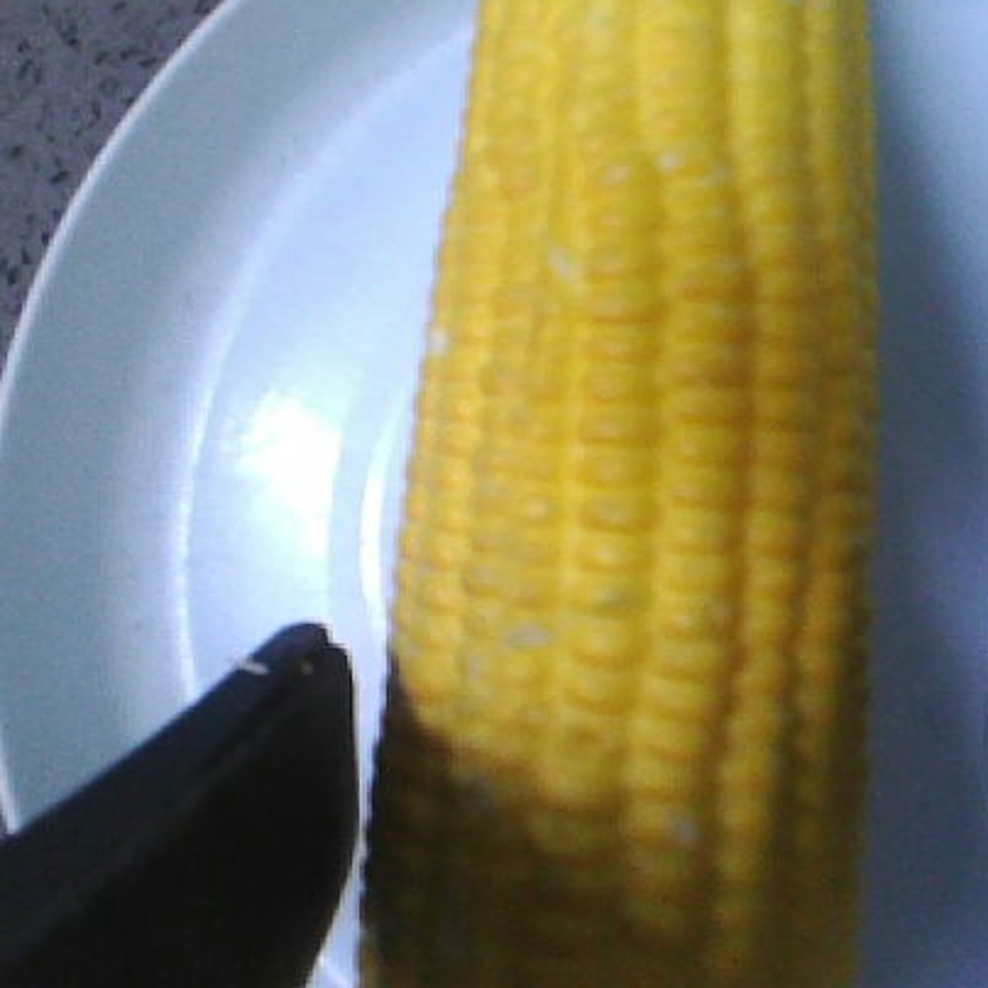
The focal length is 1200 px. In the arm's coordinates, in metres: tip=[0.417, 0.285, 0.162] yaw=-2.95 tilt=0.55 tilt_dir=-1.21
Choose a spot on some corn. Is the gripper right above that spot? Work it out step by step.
Corn: at (619, 786)
Where the gripper would land: (688, 703)
Offset right in the picture ≈ -0.004 m
Offset up in the picture ≈ -0.006 m
Picture right, in the arm's axes = (cos(yaw), sin(yaw)) = (cos(-2.95), sin(-2.95)) = (-0.982, -0.190)
Picture up, in the arm's axes = (-sin(yaw), cos(yaw)) = (0.190, -0.982)
Move = offset right · picture right + offset up · picture up = -0.004 · (-0.982, -0.190) + (-0.006) · (0.190, -0.982) = (0.003, 0.007) m
Goal = tip + move = (0.417, 0.285) + (0.003, 0.007) = (0.420, 0.292) m
Distance to move = √(0.003² + 0.007²) = 0.008 m
Lined up (within 0.02 m)? 0.008 < 0.02, so yes
